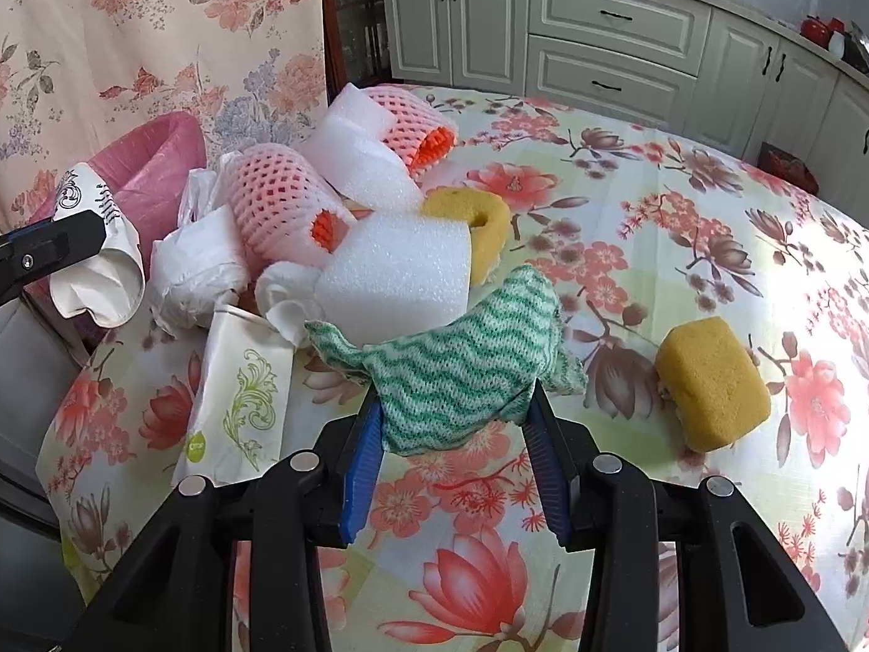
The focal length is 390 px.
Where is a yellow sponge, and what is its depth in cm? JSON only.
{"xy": [706, 369], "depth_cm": 15.8}
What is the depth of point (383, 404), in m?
0.104
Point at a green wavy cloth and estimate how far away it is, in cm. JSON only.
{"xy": [453, 378], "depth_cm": 10.3}
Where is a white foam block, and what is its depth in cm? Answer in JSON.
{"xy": [398, 274], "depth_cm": 15.6}
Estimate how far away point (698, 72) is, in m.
1.087
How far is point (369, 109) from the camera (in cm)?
24.5
